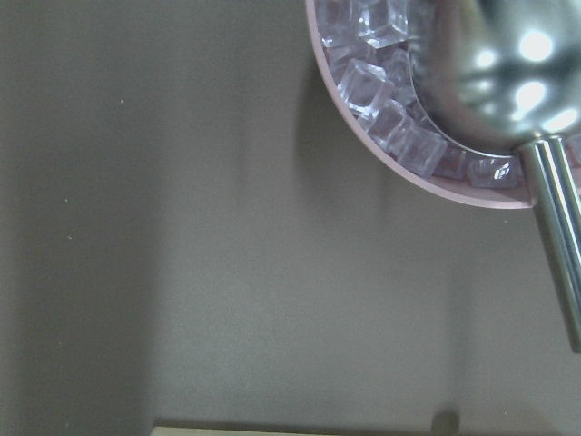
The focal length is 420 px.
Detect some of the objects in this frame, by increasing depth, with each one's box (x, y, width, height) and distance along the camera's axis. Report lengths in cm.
metal ladle: [409, 0, 172, 353], 18.8 cm
pink bowl: [306, 0, 275, 209], 20.8 cm
clear plastic ice cube: [359, 99, 51, 54], 21.9 cm
clear plastic ice cube: [315, 0, 44, 47], 22.1 cm
clear plastic ice cube: [467, 157, 52, 32], 22.1 cm
clear plastic ice cube: [338, 59, 48, 57], 22.1 cm
clear plastic ice cube: [397, 125, 51, 54], 22.2 cm
clear plastic ice cube: [380, 48, 37, 57], 22.5 cm
clear plastic ice cube: [434, 144, 36, 36], 22.5 cm
clear plastic ice cube: [359, 0, 49, 48], 22.6 cm

